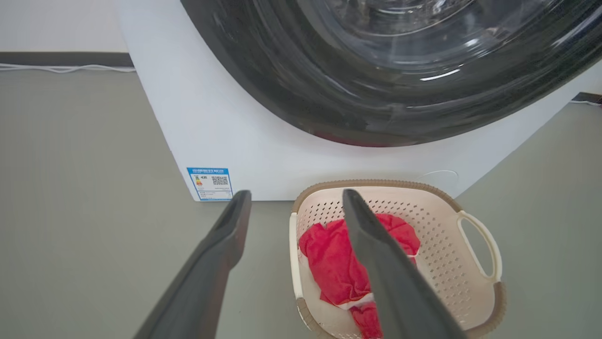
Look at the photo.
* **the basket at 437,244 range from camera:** 0.409 meters
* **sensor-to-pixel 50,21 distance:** 0.668 meters
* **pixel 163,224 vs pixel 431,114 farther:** pixel 163,224
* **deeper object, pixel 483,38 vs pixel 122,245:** pixel 122,245
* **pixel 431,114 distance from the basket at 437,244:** 0.252 meters
